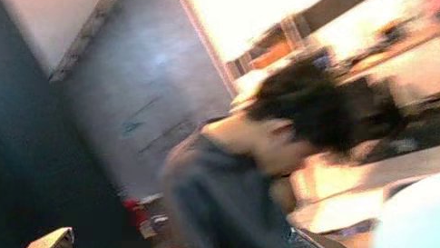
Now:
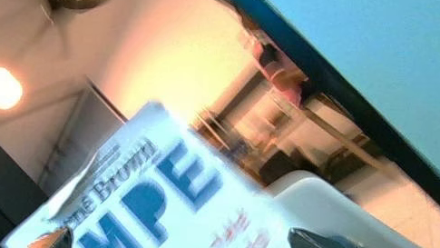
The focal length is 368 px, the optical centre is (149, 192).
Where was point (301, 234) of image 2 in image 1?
on the gripper
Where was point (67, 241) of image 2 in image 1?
on the gripper
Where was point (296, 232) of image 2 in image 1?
on the gripper
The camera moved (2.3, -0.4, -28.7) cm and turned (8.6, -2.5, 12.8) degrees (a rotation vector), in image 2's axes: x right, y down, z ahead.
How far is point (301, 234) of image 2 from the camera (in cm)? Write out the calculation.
Same point in image 1: it moves with the camera, so can't triangulate
Depth: about 10.4 cm
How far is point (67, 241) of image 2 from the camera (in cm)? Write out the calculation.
Same point in image 1: it moves with the camera, so can't triangulate
Depth: about 11.1 cm
